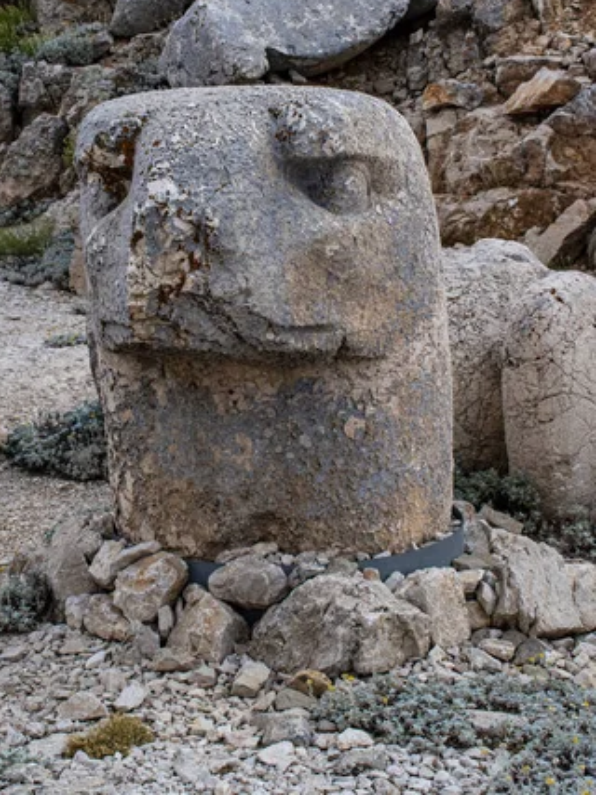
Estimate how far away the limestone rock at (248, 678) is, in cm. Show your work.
Edge pixels: (259, 661), (243, 698)
Physical size: about 11.7 cm
Size in pixels = sqrt((259 - 243)^2 + (698 - 661)^2) = 40 px
Focal length: about 1190 px
Depth = focal length * physical size / size in pixels = 1190 * 11.7 / 40 = 348.1 cm
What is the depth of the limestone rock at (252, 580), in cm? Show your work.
Edge pixels: (207, 583), (288, 583)
Physical size: about 25.2 cm
Size in pixels = 288 - 207 = 81 px
Depth = focal length * physical size / size in pixels = 1190 * 25.2 / 81 = 370.2 cm
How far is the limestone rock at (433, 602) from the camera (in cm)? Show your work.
Edge pixels: (415, 572), (467, 641)
Physical size: about 26.6 cm
Size in pixels = sqrt((467 - 415)^2 + (641 - 572)^2) = 86 px
Depth = focal length * physical size / size in pixels = 1190 * 26.6 / 86 = 368.1 cm
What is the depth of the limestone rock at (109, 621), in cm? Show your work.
Edge pixels: (83, 627), (130, 627)
Physical size: about 15.3 cm
Size in pixels = 130 - 83 = 47 px
Depth = focal length * physical size / size in pixels = 1190 * 15.3 / 47 = 387.4 cm
